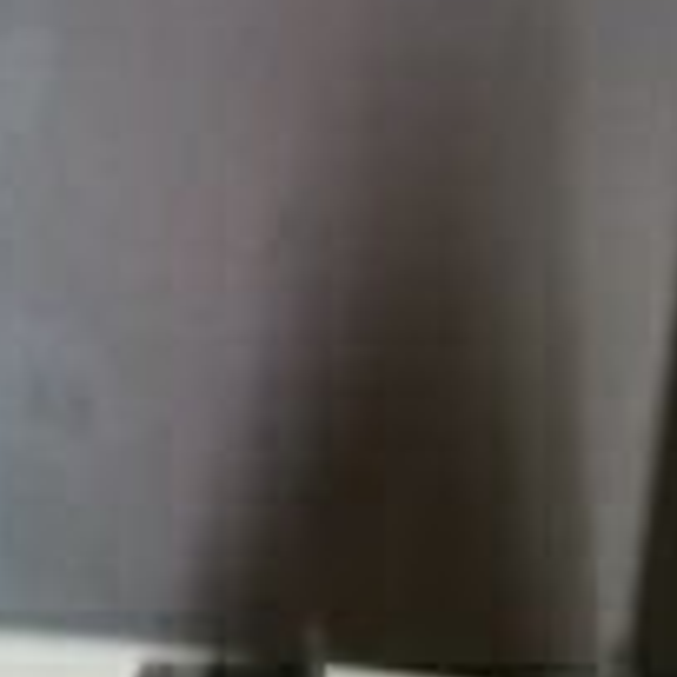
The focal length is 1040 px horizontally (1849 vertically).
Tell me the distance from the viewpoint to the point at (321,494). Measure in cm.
19.0
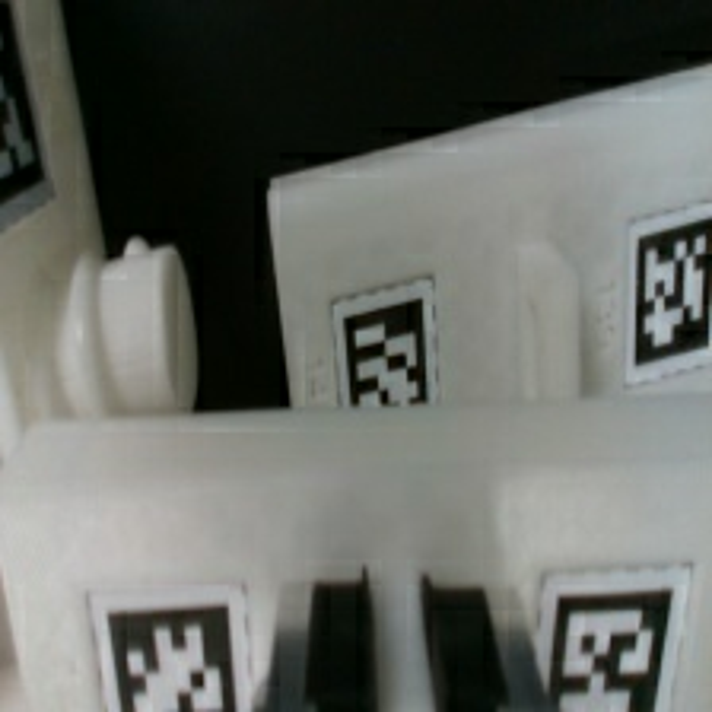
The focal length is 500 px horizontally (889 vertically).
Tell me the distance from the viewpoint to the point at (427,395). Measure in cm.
13.0
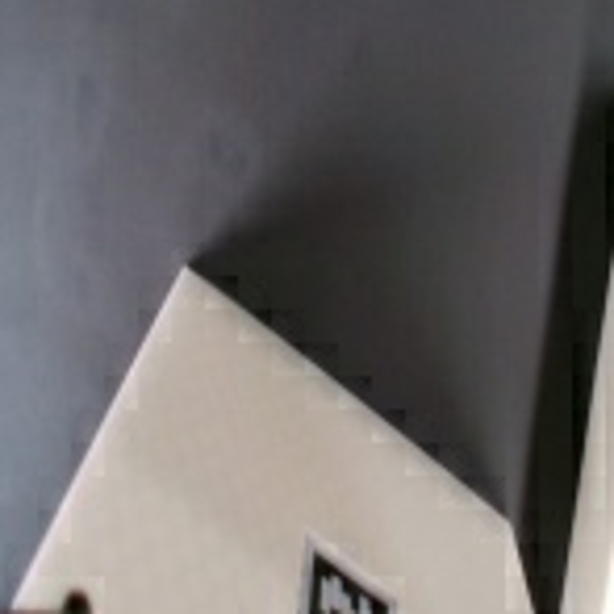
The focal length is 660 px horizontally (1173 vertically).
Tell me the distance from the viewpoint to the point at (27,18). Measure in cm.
20.6
